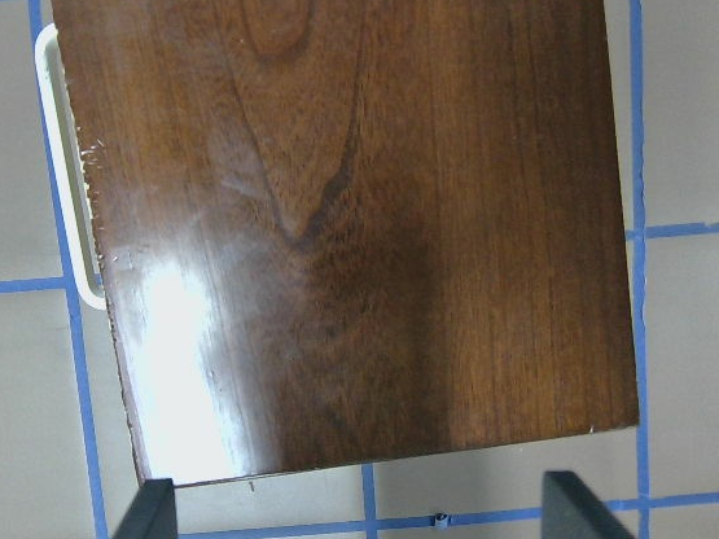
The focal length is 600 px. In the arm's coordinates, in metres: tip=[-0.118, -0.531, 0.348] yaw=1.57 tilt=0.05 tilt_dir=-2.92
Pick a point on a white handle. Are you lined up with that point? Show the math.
White handle: pixel (65, 180)
Spot straight below the gripper: (337, 367)
Gap right in the image ≈ -0.158 m
Gap up in the image ≈ 0.102 m
Image right, in the arm's axes = (cos(yaw), sin(yaw)) = (cos(1.57), sin(1.57)) = (0.001, 1.000)
Image up, in the arm's axes = (-sin(yaw), cos(yaw)) = (-1.000, 0.001)
Move = gap right * image right + gap up * image up = -0.158 * (0.001, 1.000) + 0.102 * (-1.000, 0.001) = (-0.102, -0.158) m
New position = tip + move = (-0.118, -0.531) + (-0.102, -0.158) = (-0.220, -0.689) m
Length of the move = sqrt((-0.102)^2 + (-0.158)^2) = 0.188 m
Lined up (within 0.02 m)? 0.188 >= 0.02, so no
